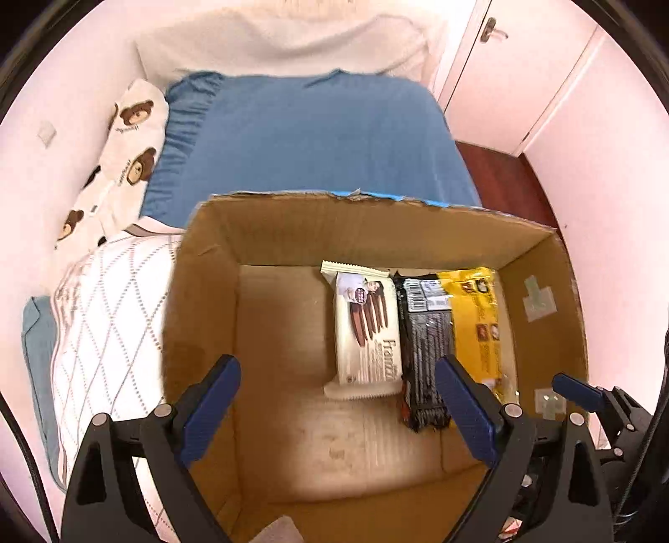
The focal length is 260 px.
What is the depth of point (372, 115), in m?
0.837
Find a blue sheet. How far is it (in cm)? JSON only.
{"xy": [338, 130], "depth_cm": 79.1}
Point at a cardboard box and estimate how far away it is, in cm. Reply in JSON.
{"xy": [351, 475], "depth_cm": 18.4}
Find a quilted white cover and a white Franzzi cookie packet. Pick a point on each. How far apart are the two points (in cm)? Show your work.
Quilted white cover: at (124, 296), depth ≈ 21.1 cm
White Franzzi cookie packet: at (366, 300), depth ≈ 20.3 cm
Difference across the image ≈ 25.4 cm
Depth difference = 21.1 - 20.3 = 0.8 cm
Straight-line distance = √(difference across the image² + depth difference²) = √(25.4² + 0.8²) = 25.4 cm
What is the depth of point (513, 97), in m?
1.041
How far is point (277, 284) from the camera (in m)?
0.231
